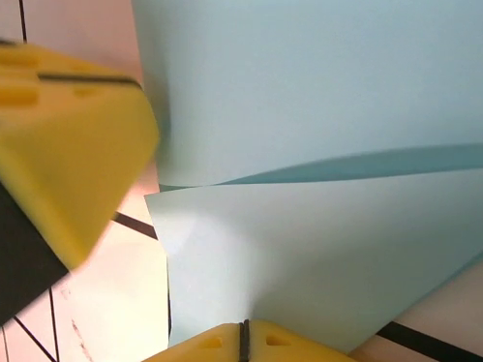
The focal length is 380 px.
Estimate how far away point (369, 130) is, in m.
0.068
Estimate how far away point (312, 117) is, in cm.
7.5
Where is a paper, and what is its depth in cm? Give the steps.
Position in the image: (326, 259)
Edges: (346, 181), (358, 343)
Size in pixels = √((358 - 346)² + (343 - 181)²) = 162 px
Physical size ≈ 3.3 cm
Depth = focal length · physical size / size in pixels = 380 · 3.3 / 162 = 7.7 cm
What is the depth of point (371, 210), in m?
0.070
